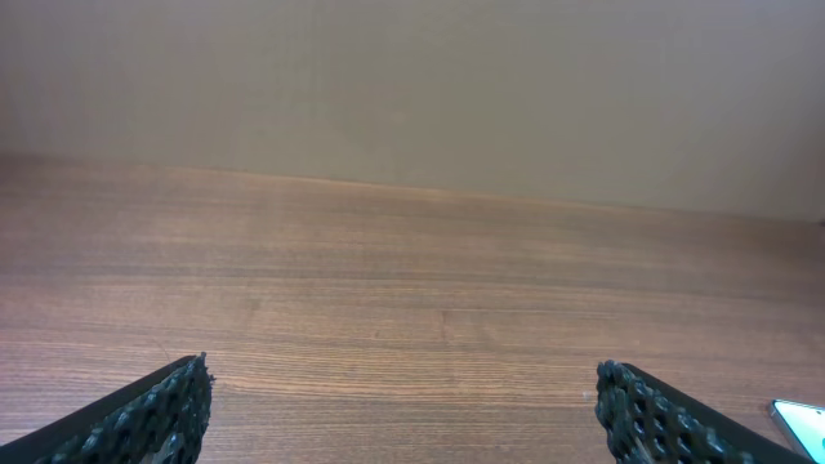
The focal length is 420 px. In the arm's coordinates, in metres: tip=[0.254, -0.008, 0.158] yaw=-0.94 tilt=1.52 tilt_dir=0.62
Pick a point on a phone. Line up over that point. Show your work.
Phone: at (797, 418)
Spot straight below the gripper: below the image
Gap right in the image ≈ 0.317 m
Gap up in the image ≈ 0.142 m
Image right, in the arm's axes = (cos(yaw), sin(yaw)) = (cos(-0.94), sin(-0.94)) = (0.590, -0.808)
Image up, in the arm's axes = (-sin(yaw), cos(yaw)) = (0.808, 0.590)
Move = gap right × image right + gap up × image up = 0.317 × (0.590, -0.808) + 0.142 × (0.808, 0.590) = (0.302, -0.172) m
New position = tip + move = (0.254, -0.008) + (0.302, -0.172) = (0.556, -0.180) m
Length of the move = √(0.302² + (-0.172)²) = 0.348 m
Lined up to begin with (within 0.02 m)? 0.348 ≥ 0.02, so no
